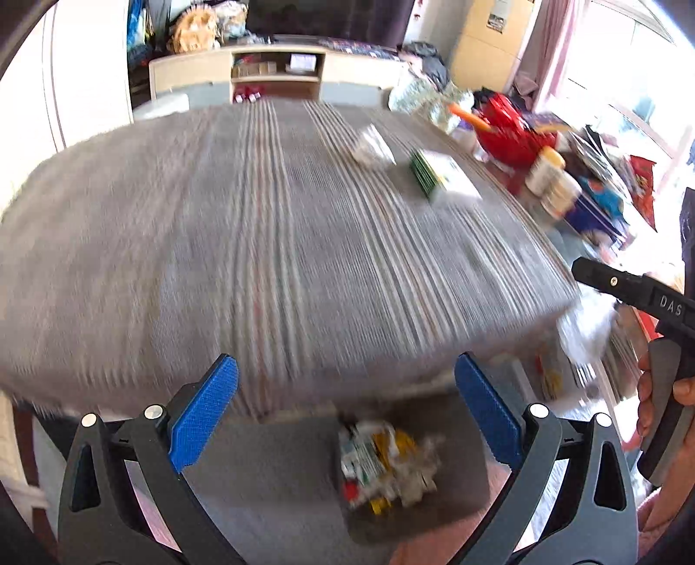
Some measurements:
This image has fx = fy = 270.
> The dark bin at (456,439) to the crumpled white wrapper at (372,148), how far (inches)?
16.8
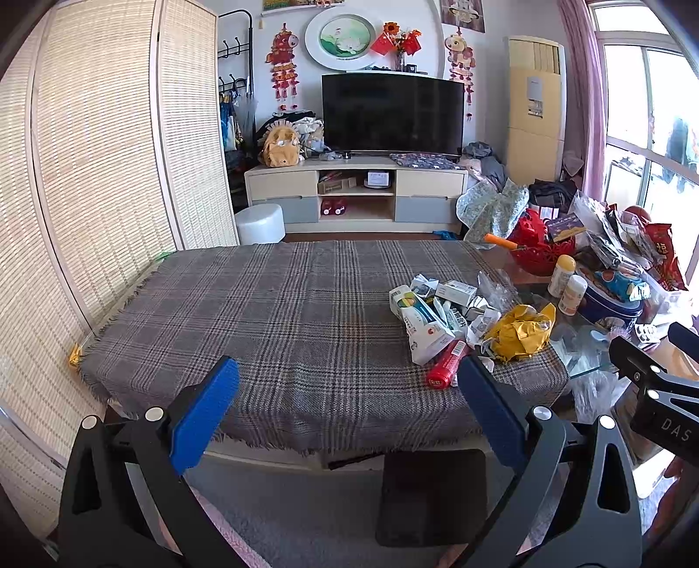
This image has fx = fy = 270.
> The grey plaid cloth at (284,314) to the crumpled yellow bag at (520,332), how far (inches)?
16.3
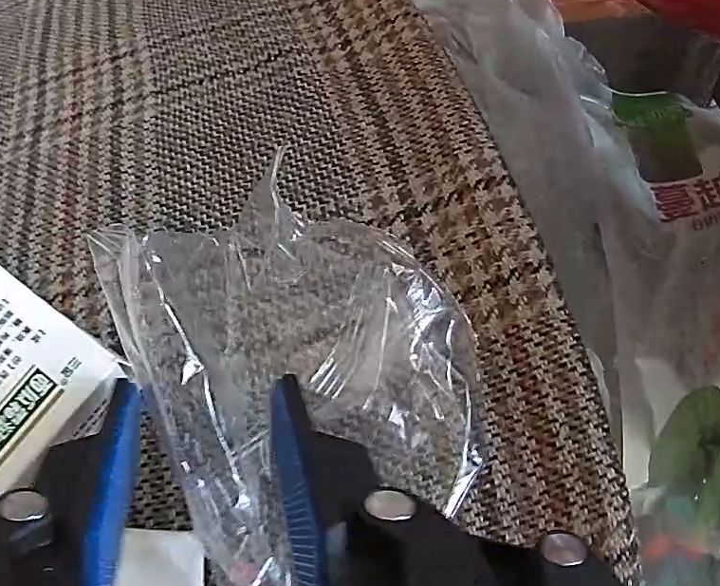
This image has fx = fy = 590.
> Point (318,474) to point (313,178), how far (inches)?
4.1
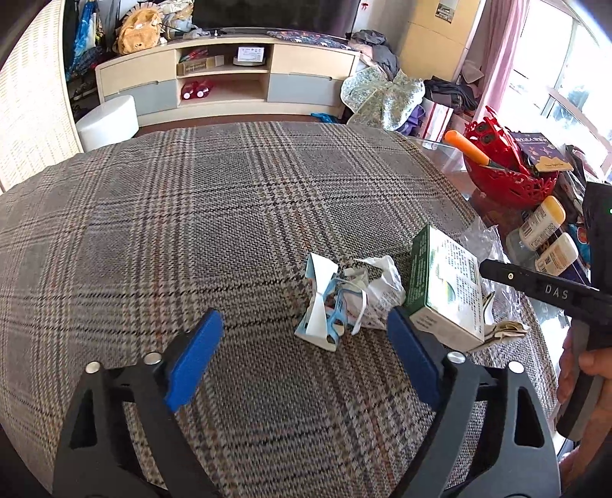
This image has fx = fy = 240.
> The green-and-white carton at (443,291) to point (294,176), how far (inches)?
7.1
